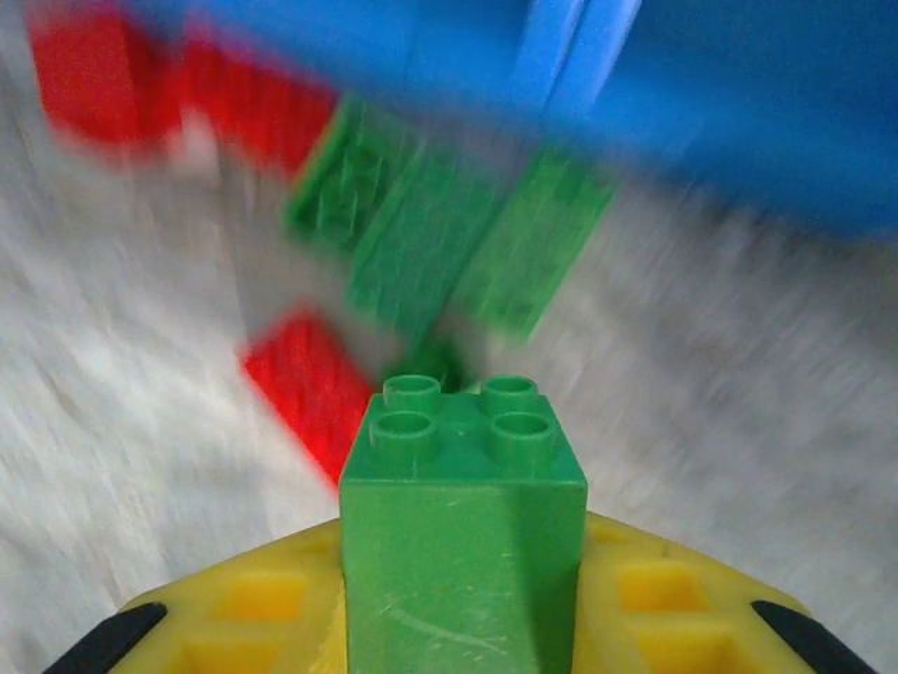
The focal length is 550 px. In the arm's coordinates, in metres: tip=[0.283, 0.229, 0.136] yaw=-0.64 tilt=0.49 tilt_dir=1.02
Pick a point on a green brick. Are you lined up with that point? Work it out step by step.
Green brick: pixel (463, 541)
Spot straight below the gripper: (457, 545)
Gap right in the picture ~ 0.002 m
Gap up in the picture ~ 0.008 m
Picture right, in the arm's axes = (cos(yaw), sin(yaw)) = (cos(-0.64), sin(-0.64)) = (0.802, -0.597)
Picture up, in the arm's axes = (-sin(yaw), cos(yaw)) = (0.597, 0.802)
Move = gap right * picture right + gap up * picture up = 0.002 * (0.802, -0.597) + 0.008 * (0.597, 0.802) = (0.006, 0.005) m
Target = tip + move = (0.283, 0.229) + (0.006, 0.005) = (0.289, 0.234) m
Length of the move = sqrt(0.006**2 + 0.005**2) = 0.008 m
Lined up (within 0.02 m)? 0.008 < 0.02, so yes
